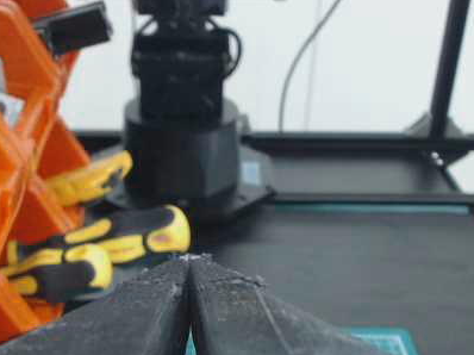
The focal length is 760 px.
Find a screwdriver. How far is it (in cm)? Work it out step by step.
Location: (55, 275)
Opposite edges: (54, 249), (60, 301)
Apparent size = √((60 - 54)² + (301 - 249)²) = 52 px
Real size ≈ 3.6 cm
Distance = focal length × real size / apparent size = 760 × 3.6 / 52 = 52.6 cm
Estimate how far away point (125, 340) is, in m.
0.07
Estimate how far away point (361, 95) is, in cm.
179.0
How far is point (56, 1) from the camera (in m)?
0.69
